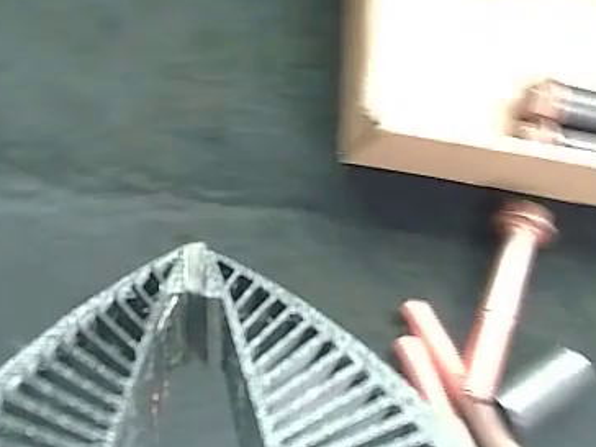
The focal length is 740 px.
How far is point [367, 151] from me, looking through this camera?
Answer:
Looks like 25.1 cm.
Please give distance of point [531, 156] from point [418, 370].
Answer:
I'd say 7.8 cm.
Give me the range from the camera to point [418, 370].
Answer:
About 24.6 cm from the camera.
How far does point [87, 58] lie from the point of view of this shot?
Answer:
Point [87, 58] sits about 24.6 cm away.
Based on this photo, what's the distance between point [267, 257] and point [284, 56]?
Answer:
Around 7.3 cm, point to point.
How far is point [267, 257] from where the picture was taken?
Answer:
The depth is 24.6 cm.
